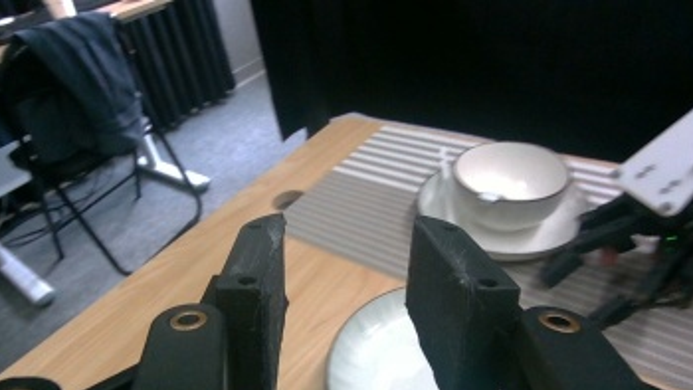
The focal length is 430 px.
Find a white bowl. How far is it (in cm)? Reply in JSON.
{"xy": [511, 175], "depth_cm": 48.8}
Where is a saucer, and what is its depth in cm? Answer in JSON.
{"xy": [523, 244], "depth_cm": 45.4}
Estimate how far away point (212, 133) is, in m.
2.282
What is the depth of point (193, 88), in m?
2.417
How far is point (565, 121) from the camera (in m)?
1.289
